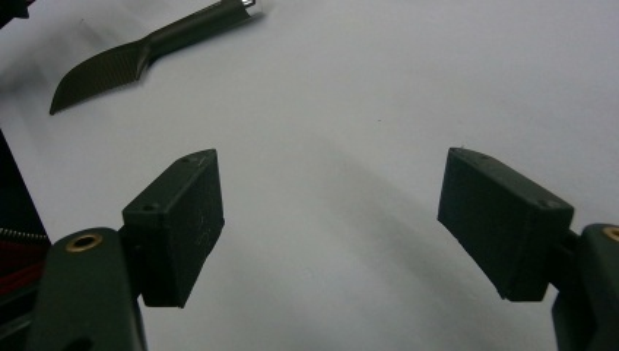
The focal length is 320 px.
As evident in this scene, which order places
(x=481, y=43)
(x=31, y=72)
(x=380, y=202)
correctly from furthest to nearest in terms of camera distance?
1. (x=31, y=72)
2. (x=481, y=43)
3. (x=380, y=202)

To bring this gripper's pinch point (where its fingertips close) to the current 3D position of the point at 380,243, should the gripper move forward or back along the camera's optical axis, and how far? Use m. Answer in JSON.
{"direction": "forward", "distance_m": 0.030}

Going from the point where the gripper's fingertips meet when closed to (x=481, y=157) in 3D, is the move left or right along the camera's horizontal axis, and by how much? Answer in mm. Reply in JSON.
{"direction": "right", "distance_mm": 41}

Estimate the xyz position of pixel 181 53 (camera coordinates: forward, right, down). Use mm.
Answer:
(267, -108, -103)

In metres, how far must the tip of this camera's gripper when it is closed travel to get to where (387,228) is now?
0.04

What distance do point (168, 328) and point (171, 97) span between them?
0.542 ft

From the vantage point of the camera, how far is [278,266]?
0.15 metres

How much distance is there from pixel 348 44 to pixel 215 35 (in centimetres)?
12.1

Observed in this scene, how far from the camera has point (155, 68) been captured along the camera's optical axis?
26.9 cm

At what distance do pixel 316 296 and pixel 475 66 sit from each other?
145 mm

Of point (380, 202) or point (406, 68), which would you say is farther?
point (406, 68)

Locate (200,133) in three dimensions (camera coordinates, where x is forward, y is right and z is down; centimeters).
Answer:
(21.3, -7.3, -2.8)

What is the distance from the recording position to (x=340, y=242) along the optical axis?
0.15m

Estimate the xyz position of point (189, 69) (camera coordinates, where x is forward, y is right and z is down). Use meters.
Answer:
(0.253, -0.096, -0.084)

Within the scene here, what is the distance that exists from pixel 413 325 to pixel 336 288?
34 mm

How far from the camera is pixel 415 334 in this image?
121 mm

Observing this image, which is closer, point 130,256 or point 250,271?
point 130,256

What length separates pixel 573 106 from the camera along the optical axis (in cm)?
14.4

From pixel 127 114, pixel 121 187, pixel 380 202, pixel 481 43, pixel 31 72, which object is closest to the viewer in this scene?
pixel 380 202

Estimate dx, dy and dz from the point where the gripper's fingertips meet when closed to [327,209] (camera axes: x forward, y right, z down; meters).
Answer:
(0.046, 0.000, 0.011)

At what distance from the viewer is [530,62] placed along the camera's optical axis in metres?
0.16

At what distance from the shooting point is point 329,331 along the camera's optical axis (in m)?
0.13

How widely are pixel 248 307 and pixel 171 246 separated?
8.9 centimetres

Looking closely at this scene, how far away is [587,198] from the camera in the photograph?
4.89 inches

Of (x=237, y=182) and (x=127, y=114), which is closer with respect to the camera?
(x=237, y=182)

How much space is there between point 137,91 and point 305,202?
0.620 feet

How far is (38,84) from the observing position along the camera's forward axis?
1.064ft
